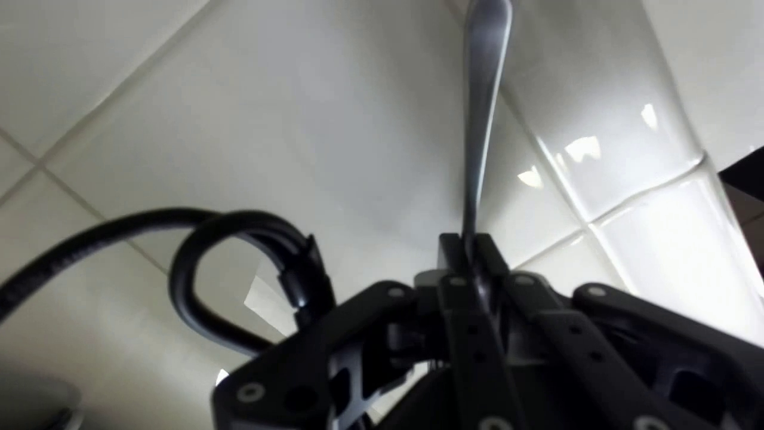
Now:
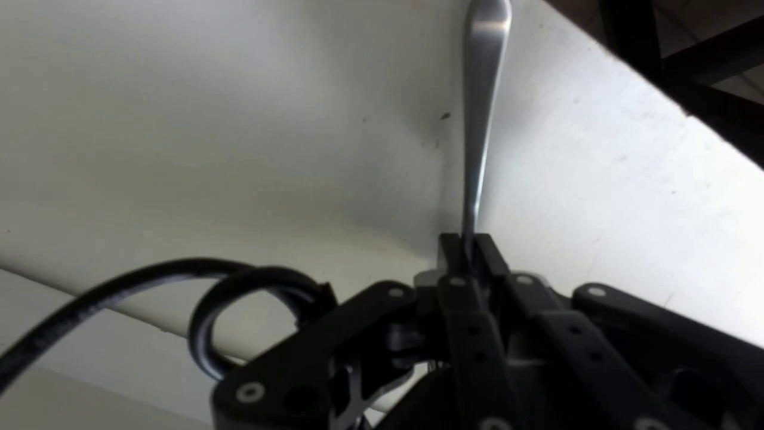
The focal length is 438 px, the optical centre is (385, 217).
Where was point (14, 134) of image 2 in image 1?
out of view
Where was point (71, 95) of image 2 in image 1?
out of view
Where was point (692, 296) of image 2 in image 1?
out of view
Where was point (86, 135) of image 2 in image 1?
out of view
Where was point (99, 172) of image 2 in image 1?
out of view
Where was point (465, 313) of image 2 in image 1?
on the gripper
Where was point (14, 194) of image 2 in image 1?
out of view
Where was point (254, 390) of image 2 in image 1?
on the gripper
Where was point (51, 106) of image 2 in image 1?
out of view
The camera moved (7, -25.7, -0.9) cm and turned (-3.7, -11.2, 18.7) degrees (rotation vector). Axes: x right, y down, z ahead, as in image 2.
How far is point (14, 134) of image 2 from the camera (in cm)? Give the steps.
Match in image 1: out of view, so can't triangulate
Estimated depth ≈ 14.8 cm
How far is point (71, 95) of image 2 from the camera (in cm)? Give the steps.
Match in image 1: out of view, so can't triangulate
Estimated depth ≈ 14.3 cm
